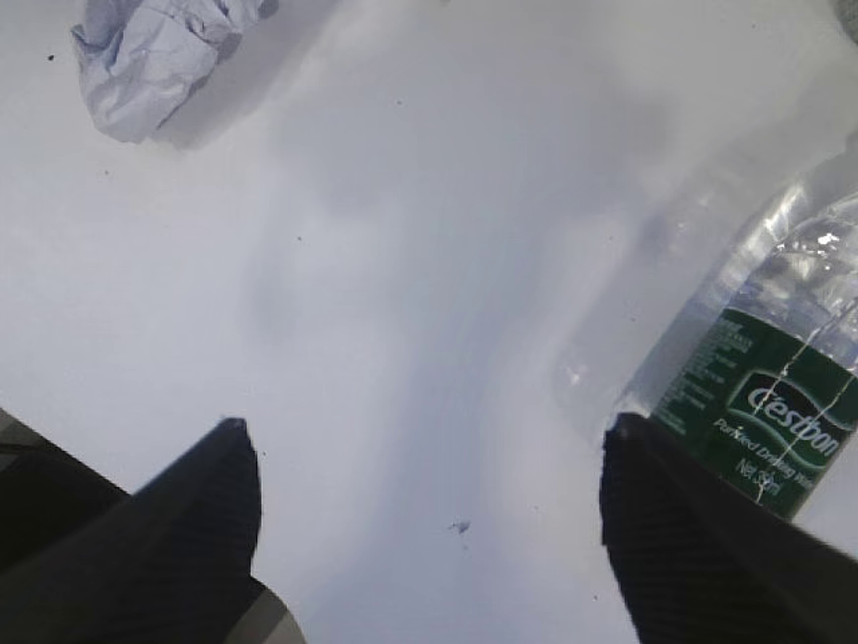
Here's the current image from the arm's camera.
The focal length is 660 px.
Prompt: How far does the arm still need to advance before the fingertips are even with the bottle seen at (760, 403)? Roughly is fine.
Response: The bottle seen at (760, 403): 9 centimeters.

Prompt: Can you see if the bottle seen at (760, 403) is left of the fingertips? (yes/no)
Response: No.

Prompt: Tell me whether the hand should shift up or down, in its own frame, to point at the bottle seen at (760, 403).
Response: Go down.

